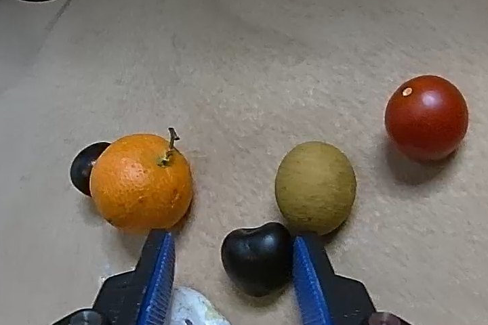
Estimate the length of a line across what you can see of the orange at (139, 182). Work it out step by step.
Real size ≈ 3.6 cm
Edges: (90, 190), (191, 175)
Size in pixels = √((191 - 90)² + (190 - 175)²) = 102 px
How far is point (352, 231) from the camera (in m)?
0.122
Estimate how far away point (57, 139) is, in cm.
20.2
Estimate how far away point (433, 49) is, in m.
0.124
